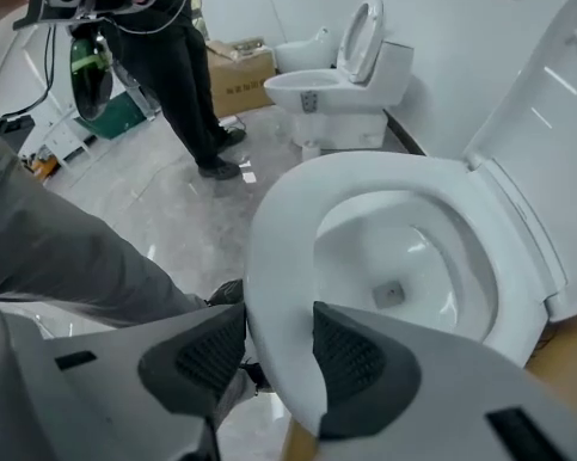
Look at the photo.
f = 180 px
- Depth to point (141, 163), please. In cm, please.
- 123.4 cm
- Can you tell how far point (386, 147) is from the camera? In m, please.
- 1.000 m
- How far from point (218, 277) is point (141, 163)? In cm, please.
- 135.4 cm
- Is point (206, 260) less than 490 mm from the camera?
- no
